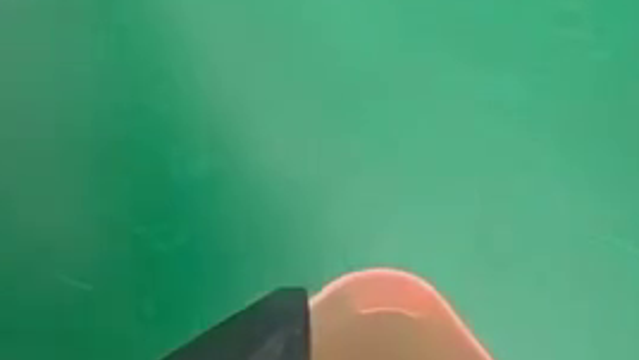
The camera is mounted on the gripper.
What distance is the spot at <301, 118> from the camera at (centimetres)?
28.8 cm.
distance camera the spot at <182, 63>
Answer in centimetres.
31.0 cm.
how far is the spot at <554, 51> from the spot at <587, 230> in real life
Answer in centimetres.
7.5 cm.
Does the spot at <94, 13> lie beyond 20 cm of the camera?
Yes.
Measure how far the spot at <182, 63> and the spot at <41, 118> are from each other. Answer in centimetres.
5.5 cm.
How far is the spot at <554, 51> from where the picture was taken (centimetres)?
28.2 cm.
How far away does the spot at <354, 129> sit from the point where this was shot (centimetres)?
28.1 cm.
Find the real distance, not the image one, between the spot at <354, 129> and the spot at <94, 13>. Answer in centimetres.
12.3 cm.
